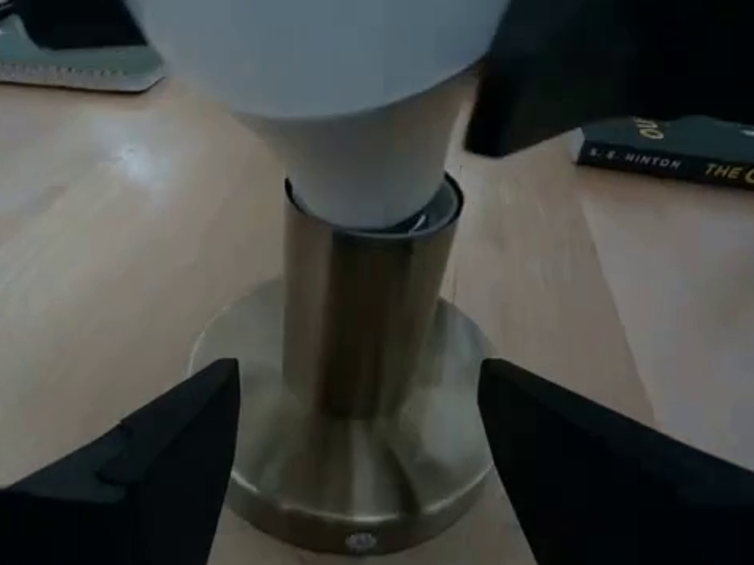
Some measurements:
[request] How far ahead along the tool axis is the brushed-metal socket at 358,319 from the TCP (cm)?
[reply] 1.7 centimeters
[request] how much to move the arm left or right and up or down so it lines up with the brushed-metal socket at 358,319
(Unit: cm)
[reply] 0.1 centimeters right / 0.7 centimeters up
